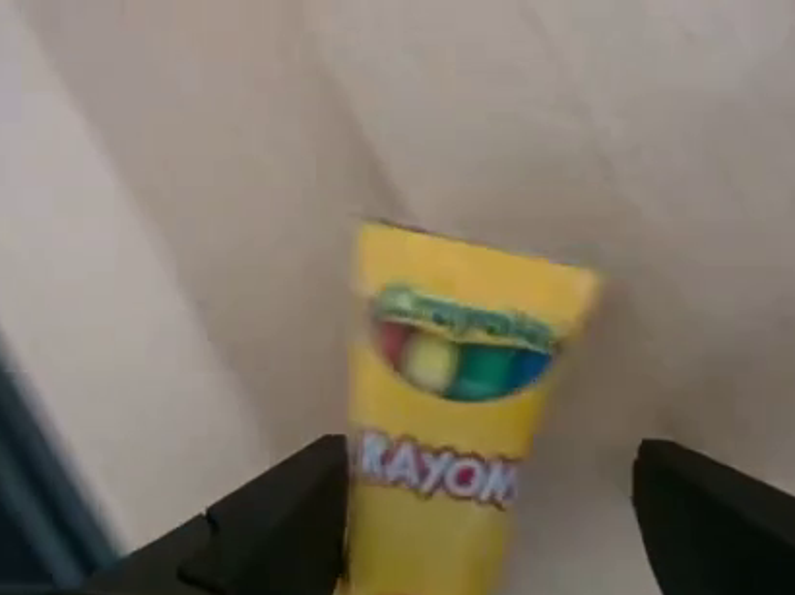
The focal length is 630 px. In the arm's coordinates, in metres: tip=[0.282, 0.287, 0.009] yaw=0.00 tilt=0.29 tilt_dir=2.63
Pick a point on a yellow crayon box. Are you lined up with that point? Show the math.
Yellow crayon box: at (454, 456)
Going straight down, the gripper lands at: (488, 457)
Gap right in the image ~ -0.003 m
Gap up in the image ~ 0.007 m
Image right, in the arm's axes = (cos(yaw), sin(yaw)) = (cos(0.00), sin(0.00)) = (1.000, 0.000)
Image up, in the arm's axes = (-sin(yaw), cos(yaw)) = (0.000, 1.000)
Move = gap right * image right + gap up * image up = -0.003 * (1.000, 0.000) + 0.007 * (0.000, 1.000) = (-0.003, 0.007) m
New position = tip + move = (0.282, 0.287) + (-0.003, 0.007) = (0.279, 0.294) m
Distance to move = sqrt((-0.003)**2 + 0.007**2) = 0.008 m
Lined up (within 0.02 m)? 0.008 < 0.02, so yes
